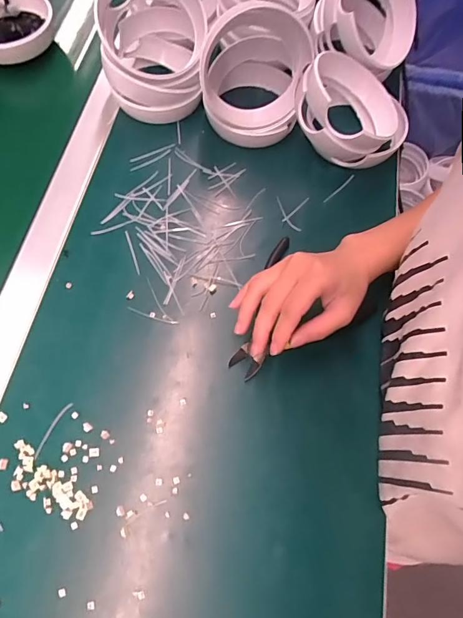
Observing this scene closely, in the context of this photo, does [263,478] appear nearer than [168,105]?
Yes

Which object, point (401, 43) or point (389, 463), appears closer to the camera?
point (389, 463)

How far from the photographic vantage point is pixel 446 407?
246 millimetres

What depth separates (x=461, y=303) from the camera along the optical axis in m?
0.254

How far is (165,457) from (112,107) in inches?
16.85

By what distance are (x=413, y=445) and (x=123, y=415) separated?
236 mm

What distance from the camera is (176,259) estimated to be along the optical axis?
1.400 ft

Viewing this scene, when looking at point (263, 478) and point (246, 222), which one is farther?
point (246, 222)

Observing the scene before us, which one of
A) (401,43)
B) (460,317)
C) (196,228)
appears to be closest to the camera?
(460,317)

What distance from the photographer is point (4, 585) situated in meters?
0.312

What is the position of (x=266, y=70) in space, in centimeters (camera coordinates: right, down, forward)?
(4.5, -30.9, 53.2)

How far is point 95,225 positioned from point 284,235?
0.664ft

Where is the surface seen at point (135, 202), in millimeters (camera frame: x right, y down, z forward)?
(-105, -117, 452)

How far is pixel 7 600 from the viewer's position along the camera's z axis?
1.014 feet

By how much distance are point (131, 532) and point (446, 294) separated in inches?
11.60

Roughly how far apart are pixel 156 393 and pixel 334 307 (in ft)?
0.576

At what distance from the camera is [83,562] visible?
31.9 cm

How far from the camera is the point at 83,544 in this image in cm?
32.4

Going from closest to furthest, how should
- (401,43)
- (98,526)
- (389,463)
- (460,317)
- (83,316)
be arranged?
(460,317) < (389,463) < (98,526) < (83,316) < (401,43)

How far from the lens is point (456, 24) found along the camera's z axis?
45.39 inches

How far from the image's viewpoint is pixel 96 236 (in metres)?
0.435

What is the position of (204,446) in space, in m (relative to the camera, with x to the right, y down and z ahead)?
(-0.023, 0.120, 0.358)

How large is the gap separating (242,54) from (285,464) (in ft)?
1.545
